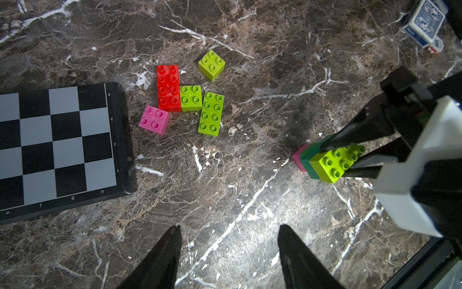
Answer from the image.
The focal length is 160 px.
Counting objects from the left edge of the photo, would the green toy block located at (327, 162) be counted before the red brick located at (168, 87)?
No
From the camera's view, can you rule out the green toy block located at (327, 162) being to the left of the red brick located at (168, 87)?
Yes
